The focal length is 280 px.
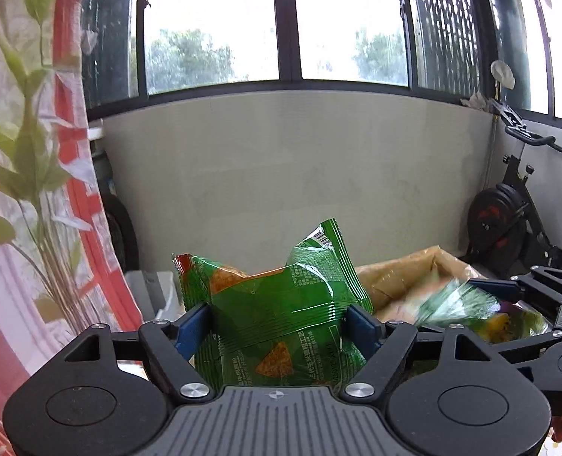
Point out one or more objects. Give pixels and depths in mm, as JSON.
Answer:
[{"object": "black exercise bike", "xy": [507, 221], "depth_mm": 1161}]

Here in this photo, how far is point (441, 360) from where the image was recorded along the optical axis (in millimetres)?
66

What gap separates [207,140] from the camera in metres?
1.17

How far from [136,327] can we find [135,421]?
72.4 cm

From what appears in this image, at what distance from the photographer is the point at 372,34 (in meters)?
1.24

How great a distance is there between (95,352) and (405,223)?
1.66 meters

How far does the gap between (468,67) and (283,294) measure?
2.20 metres

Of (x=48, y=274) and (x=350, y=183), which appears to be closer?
(x=48, y=274)

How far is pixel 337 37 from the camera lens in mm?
1227

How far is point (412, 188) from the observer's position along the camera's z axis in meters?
1.45

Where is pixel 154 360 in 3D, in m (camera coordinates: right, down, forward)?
(-0.038, 0.039, 0.071)

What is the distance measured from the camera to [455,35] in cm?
132.8

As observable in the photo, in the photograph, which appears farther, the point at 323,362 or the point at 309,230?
the point at 309,230

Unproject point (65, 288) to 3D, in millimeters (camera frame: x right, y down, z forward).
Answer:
(-405, 108, 404)

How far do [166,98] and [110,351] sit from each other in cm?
135.7

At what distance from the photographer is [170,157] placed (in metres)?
1.16

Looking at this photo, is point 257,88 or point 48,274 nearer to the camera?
point 48,274

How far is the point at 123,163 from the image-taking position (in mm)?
1116
